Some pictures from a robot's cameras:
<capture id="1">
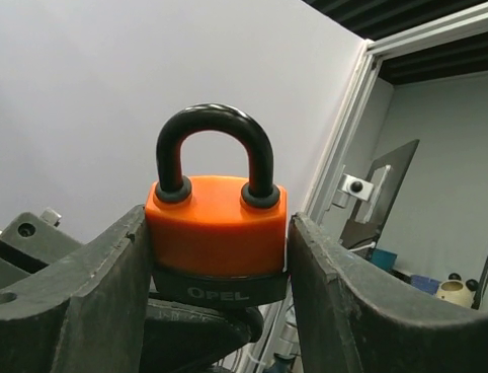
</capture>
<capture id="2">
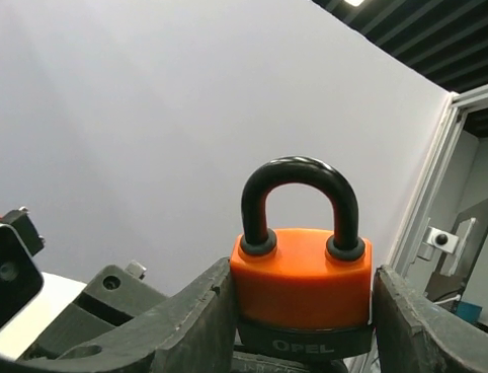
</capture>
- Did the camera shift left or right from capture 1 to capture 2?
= left
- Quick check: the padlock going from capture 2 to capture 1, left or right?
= left
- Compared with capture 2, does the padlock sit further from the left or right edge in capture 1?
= right
